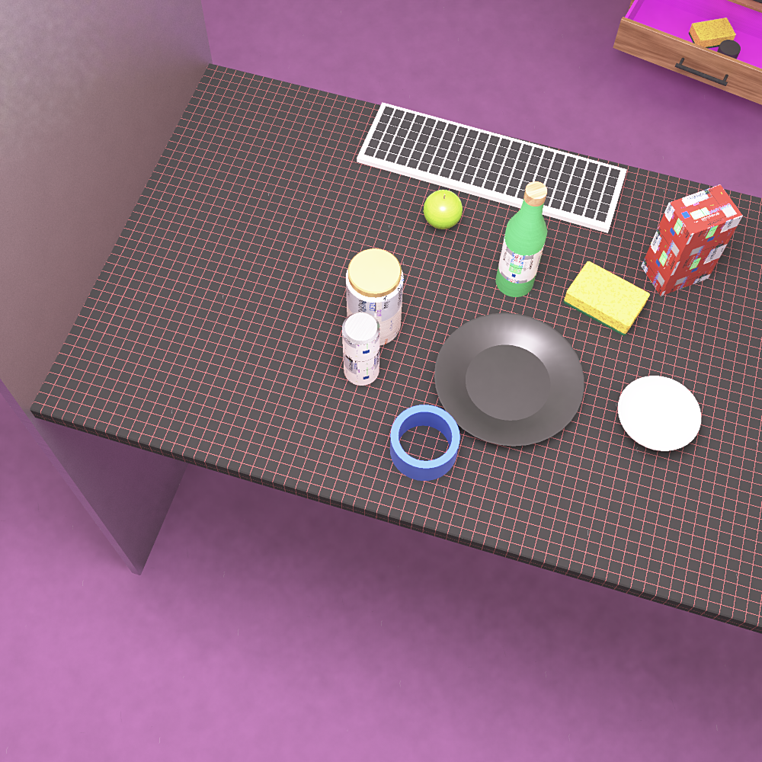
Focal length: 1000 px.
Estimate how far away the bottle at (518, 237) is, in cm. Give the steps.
Real size ≈ 5.7 cm
Edges: (505, 234), (544, 244)
Size in the image = sqrt((544 - 505)^2 + (244 - 234)^2) = 40 px
Depth = focal length * real size / size in the image = 1000 * 5.7 / 40 = 142.5 cm
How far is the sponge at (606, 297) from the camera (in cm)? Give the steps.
Real size ≈ 10.9 cm
Edges: (574, 280), (637, 315)
Size in the image = sqrt((637 - 574)^2 + (315 - 280)^2) = 72 px
Depth = focal length * real size / size in the image = 1000 * 10.9 / 72 = 151.4 cm
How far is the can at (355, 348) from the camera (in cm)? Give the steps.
Real size ≈ 5.0 cm
Edges: (343, 348), (379, 348)
Size in the image = 379 - 343 = 36 px
Depth = focal length * real size / size in the image = 1000 * 5.0 / 36 = 138.9 cm
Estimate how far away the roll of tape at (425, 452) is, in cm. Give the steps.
Real size ≈ 10.7 cm
Edges: (425, 405), (425, 480)
Size in the image = 480 - 405 = 75 px
Depth = focal length * real size / size in the image = 1000 * 10.7 / 75 = 142.7 cm
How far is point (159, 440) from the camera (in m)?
1.462
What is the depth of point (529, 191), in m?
1.387
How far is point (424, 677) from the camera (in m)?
2.127
